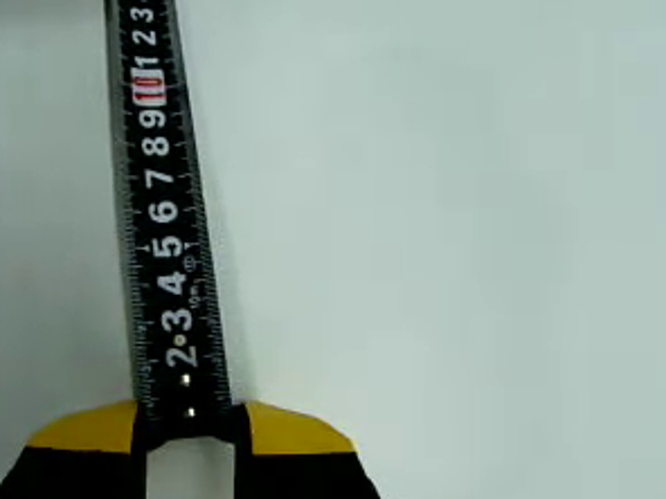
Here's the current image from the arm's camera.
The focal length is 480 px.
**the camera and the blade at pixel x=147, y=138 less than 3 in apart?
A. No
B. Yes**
A

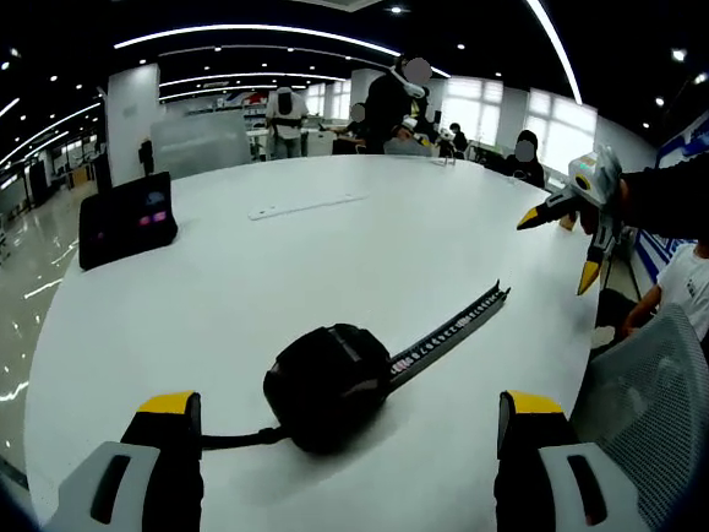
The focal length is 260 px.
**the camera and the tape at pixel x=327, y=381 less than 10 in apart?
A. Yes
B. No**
A

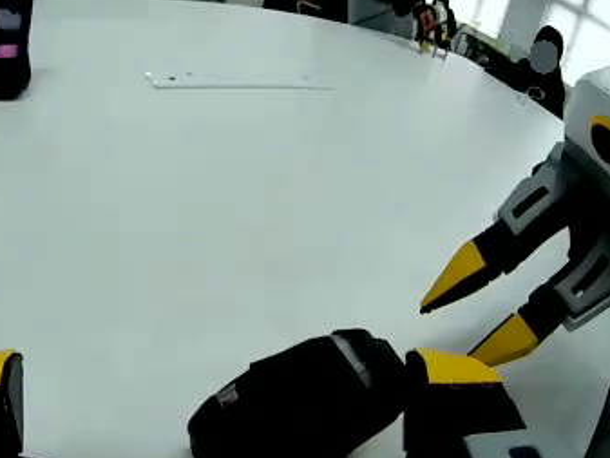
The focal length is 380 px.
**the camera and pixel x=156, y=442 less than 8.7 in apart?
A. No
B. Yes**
B

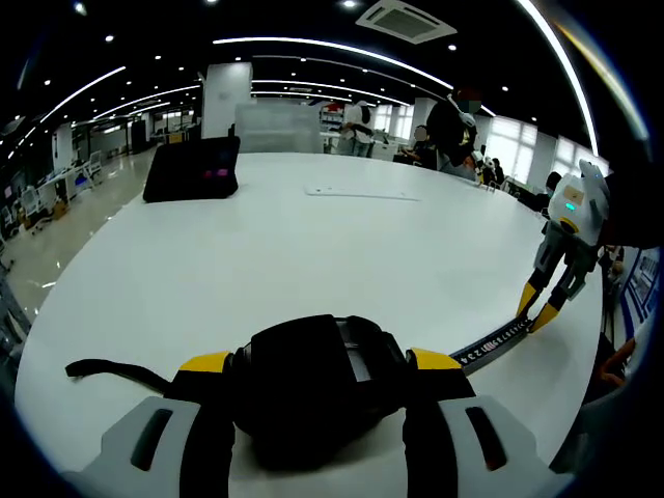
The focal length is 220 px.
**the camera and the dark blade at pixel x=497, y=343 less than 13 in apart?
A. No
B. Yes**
B

